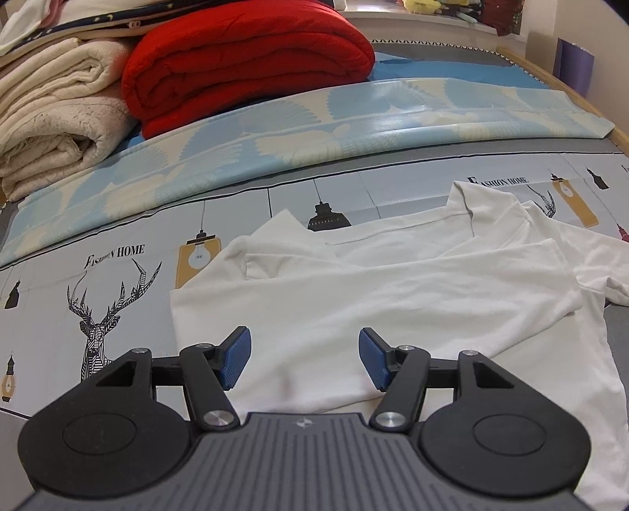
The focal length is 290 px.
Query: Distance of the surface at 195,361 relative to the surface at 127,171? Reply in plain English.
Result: Straight line: 574 mm.
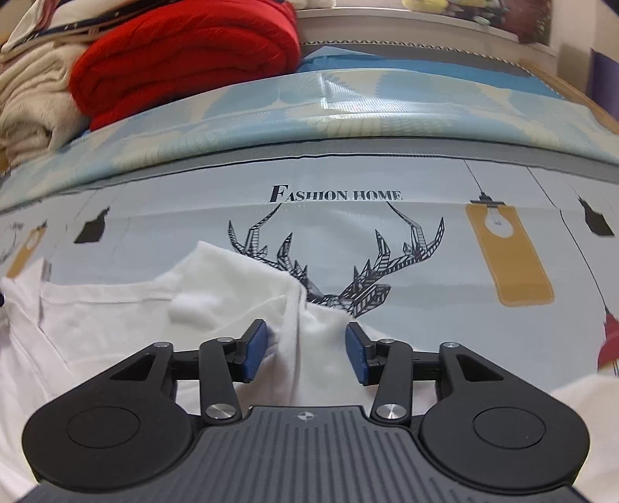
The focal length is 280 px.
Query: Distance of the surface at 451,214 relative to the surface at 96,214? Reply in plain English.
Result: Straight line: 410 mm.
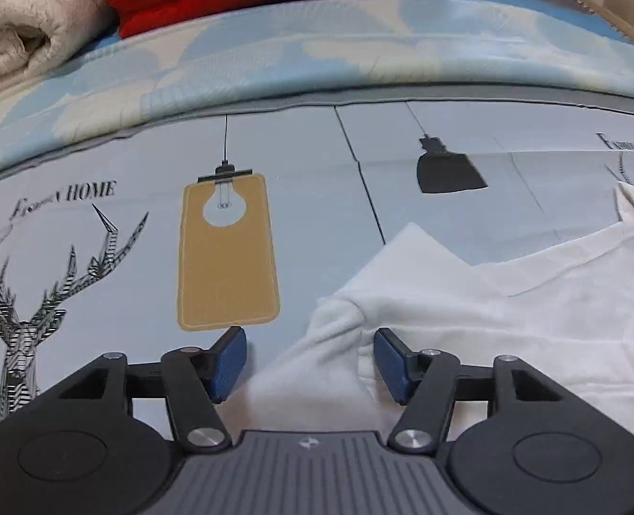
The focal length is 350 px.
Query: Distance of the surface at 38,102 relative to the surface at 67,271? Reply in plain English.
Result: Straight line: 342 mm.
